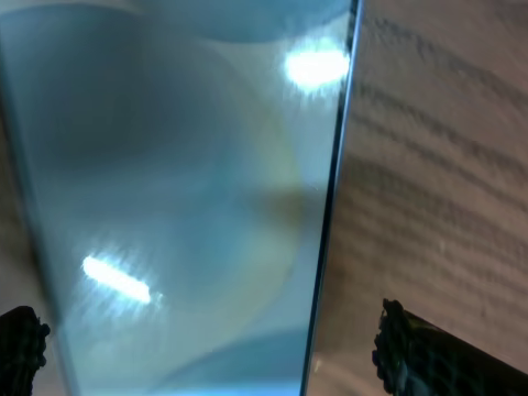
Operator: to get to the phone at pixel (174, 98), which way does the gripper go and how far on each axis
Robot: Left by 0.3 inches, then up by 2.2 inches, then forward by 0.7 inches.
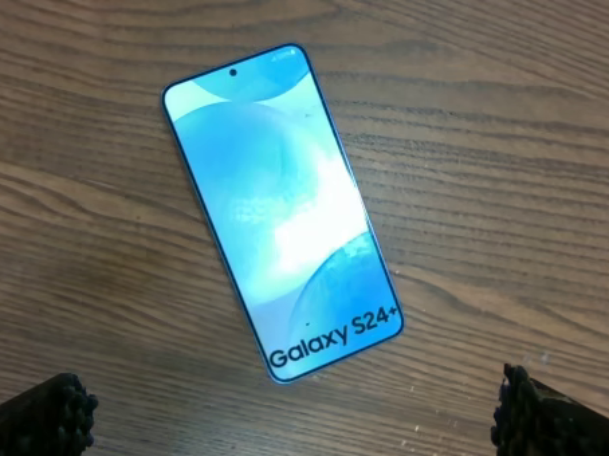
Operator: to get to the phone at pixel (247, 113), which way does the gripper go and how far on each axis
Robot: Left by 0.9 inches, then up by 1.4 inches, then forward by 5.7 inches.
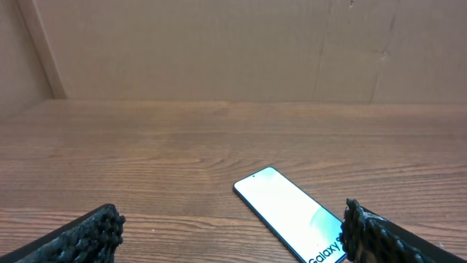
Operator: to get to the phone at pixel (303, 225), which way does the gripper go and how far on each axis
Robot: Right by 3.3 inches, then down by 5.9 inches, then forward by 5.2 inches.
